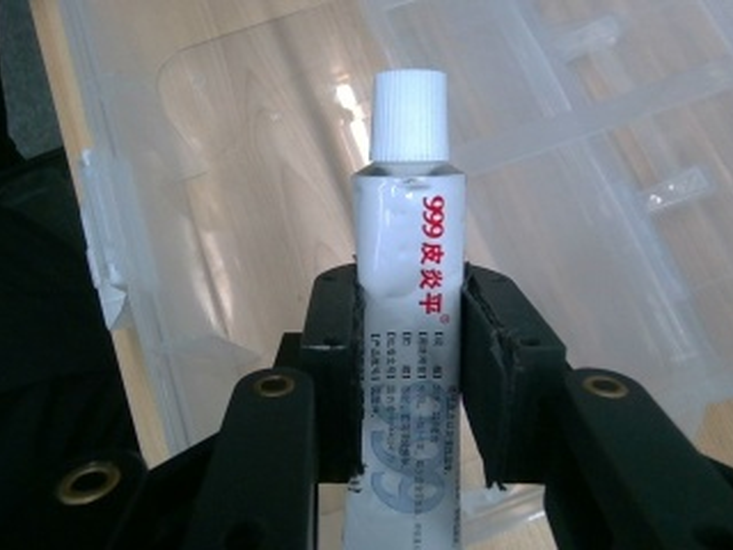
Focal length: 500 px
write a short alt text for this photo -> a black gripper holds a white 999 ointment tube above a clear plastic container on a wooden surface.
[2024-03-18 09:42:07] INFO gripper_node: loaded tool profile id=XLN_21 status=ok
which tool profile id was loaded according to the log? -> the log shows the tool profile id as XLN_21.
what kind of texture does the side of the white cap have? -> fine vertical ridges
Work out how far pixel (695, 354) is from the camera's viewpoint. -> Close to 0.277 meters.
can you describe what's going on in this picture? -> a black two-jaw gripper is holding a white tube with red and dark chinese printing on it. behind it there's a clear plastic container on a light wood surface. the left edge of the view is mostly dark.
